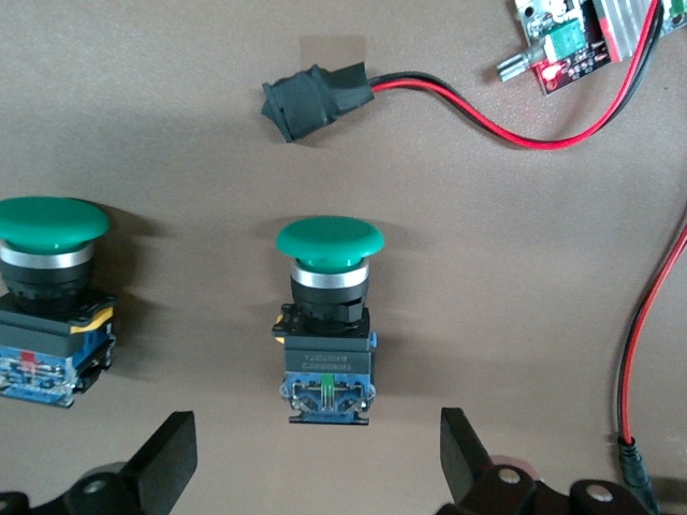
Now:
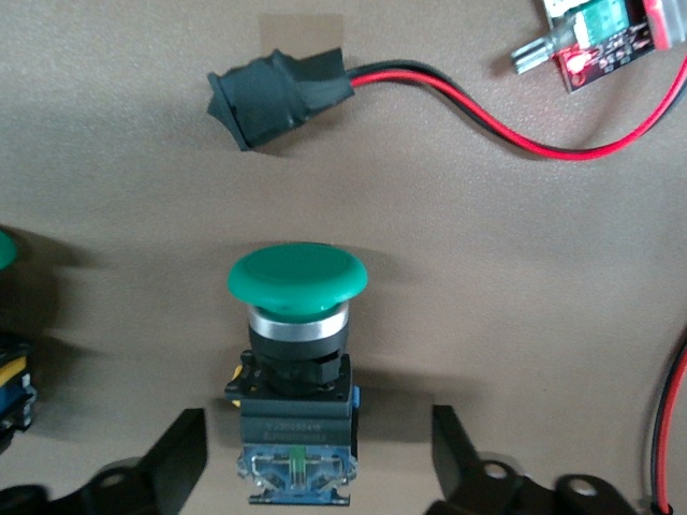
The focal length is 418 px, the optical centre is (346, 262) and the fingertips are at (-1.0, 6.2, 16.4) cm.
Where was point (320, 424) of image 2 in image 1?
[347, 356]
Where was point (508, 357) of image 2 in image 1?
[498, 312]
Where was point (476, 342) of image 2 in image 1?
[471, 299]
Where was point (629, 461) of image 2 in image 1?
[600, 401]
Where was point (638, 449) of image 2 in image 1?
[607, 390]
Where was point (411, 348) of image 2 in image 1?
[418, 303]
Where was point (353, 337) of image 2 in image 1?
[371, 294]
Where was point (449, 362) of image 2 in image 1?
[449, 315]
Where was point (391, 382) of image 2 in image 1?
[402, 332]
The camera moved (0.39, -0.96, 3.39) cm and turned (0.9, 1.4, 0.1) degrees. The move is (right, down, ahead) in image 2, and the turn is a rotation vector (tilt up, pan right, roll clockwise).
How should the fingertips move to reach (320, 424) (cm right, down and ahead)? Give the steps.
In image 1: (347, 356)
Lens distortion: small
Without the rotation = (347, 356) rotated by (-0.9, -1.4, -0.1) degrees = (337, 363)
Disparity in y = 363 - 424 = -61 px
Pixels from centre = 363 - 262 = 101 px
Depth = (focal length * move down - pixels from centre * move ahead) / disparity = (418 * (-0.96) - 101 * 3.39) / (-61) = (-401.28 - 342.39) / (-61) = -743.67 / (-61) = 12.2 cm
Right of the camera = (x - centre x) * depth / focal length = (320 - 346) * 12.2 / 418 = -0.8 cm
Down from the camera = (y - centre y) * depth / focal length = (424 - 262) * 12.2 / 418 = 4.7 cm
From the fingertips = (right, down, depth) - fingertips = (-0.8, 4.7, 12.2) - (-1.0, 6.2, 16.4) = (0.2, -1.5, -4.2) cm
If I closed now, would that point be between the fingertips? no
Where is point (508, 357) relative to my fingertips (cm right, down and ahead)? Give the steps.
In image 1: (498, 312)
Lens distortion: small
Without the rotation = (498, 312) rotated by (-0.9, -1.4, -0.1) degrees = (487, 318)
Disparity in y = 318 - 357 = -39 px
Pixels from centre = 318 - 262 = 56 px
Depth = (focal length * move down - pixels from centre * move ahead) / disparity = (418 * (-0.96) - 56 * 3.39) / (-39) = (-401.28 - 189.84) / (-39) = -591.12 / (-39) = 15.2 cm
Right of the camera = (x - centre x) * depth / focal length = (508 - 346) * 15.2 / 418 = 5.9 cm
Down from the camera = (y - centre y) * depth / focal length = (357 - 262) * 15.2 / 418 = 3.5 cm
From the fingertips = (right, down, depth) - fingertips = (5.9, 3.5, 15.2) - (-1.0, 6.2, 16.4) = (6.9, -2.7, -1.2) cm
If I closed now, would that point be between the fingertips? no
